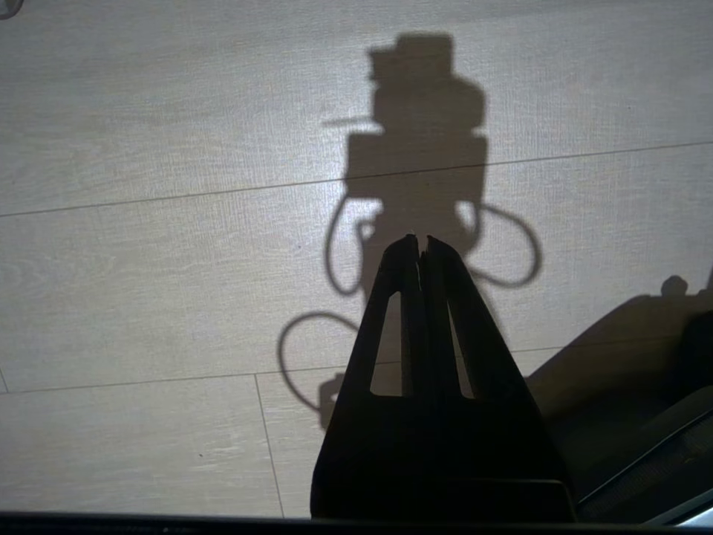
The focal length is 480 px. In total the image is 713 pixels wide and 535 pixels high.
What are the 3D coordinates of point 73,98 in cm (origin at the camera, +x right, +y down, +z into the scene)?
(-26.8, -16.0, 46.7)

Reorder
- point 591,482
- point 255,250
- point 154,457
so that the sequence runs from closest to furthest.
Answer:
point 591,482, point 255,250, point 154,457

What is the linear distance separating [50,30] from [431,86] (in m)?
0.351

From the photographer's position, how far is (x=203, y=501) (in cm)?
58.9

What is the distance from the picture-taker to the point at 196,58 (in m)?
0.449

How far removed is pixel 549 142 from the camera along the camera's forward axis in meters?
0.448

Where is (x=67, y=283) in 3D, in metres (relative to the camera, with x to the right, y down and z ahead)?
(-0.306, 0.017, 0.521)

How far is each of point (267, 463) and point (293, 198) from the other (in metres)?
0.314

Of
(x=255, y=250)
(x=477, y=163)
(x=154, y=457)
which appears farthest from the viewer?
(x=154, y=457)

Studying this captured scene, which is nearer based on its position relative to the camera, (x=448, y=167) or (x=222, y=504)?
(x=448, y=167)

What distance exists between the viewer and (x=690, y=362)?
0.453 m

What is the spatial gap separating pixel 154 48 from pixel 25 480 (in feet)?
1.758

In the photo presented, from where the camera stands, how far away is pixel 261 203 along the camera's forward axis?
481 millimetres

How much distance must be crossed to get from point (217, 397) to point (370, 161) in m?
0.310

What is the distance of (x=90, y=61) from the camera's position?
0.456m

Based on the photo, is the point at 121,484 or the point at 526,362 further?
the point at 121,484

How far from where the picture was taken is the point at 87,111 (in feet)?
1.540

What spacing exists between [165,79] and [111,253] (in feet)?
0.602

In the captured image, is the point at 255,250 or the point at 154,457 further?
the point at 154,457

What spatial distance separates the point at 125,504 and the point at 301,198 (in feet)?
1.457

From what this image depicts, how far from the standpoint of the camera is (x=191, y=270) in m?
0.505

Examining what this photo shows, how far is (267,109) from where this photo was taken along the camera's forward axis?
1.500ft

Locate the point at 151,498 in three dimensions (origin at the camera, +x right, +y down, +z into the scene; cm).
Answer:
(-25.0, 28.2, 59.5)
